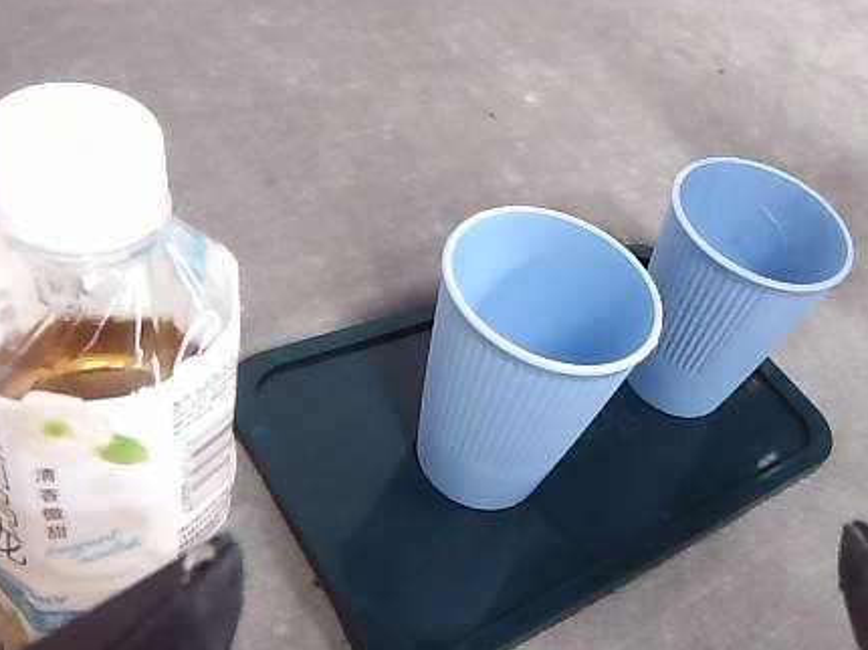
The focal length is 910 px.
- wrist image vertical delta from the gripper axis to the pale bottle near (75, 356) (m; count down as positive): -0.004
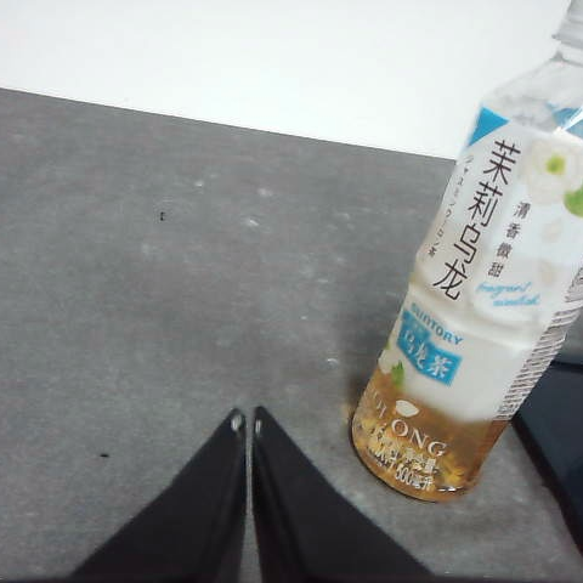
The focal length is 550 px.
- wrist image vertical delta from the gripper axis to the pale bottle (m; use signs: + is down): -0.013
